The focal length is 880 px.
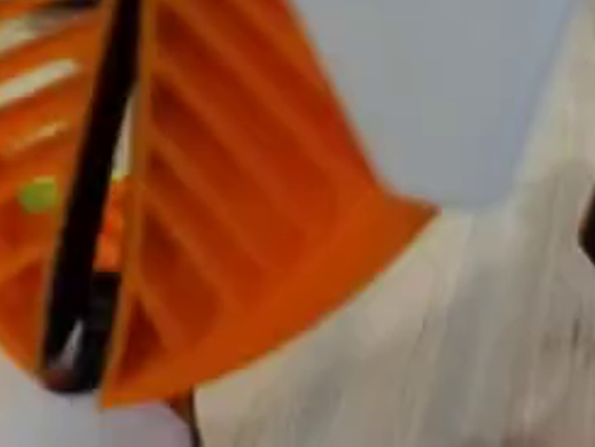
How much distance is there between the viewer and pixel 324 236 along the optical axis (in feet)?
0.397

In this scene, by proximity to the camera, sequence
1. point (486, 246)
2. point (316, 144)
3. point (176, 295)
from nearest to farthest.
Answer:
point (316, 144)
point (176, 295)
point (486, 246)

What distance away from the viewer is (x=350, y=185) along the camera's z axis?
4.52 inches

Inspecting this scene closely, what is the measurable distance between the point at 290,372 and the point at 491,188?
0.881ft

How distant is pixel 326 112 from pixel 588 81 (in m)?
0.513

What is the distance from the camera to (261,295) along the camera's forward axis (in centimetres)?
12.8

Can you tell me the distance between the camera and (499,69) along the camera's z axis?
0.102m

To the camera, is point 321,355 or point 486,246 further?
point 486,246

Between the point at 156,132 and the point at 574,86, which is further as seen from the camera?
the point at 574,86

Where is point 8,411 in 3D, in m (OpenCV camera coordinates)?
(-0.046, 0.030, 0.140)

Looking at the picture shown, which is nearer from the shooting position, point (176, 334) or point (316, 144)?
point (316, 144)

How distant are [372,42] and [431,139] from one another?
0.015 m

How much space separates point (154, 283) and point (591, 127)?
45.6cm

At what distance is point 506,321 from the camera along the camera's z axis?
41.0cm

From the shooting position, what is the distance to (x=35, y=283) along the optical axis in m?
0.142

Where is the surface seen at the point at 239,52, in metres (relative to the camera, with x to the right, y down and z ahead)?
(-0.007, -0.021, 0.108)

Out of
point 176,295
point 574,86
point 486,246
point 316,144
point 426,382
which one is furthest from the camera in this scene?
point 574,86

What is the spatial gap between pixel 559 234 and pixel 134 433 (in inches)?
13.81

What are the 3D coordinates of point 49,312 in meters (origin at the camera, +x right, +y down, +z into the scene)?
(-0.040, 0.015, 0.142)

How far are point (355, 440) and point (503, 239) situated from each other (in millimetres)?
150

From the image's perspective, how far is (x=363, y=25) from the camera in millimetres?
100

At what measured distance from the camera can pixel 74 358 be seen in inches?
5.95

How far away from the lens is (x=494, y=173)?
0.111 metres
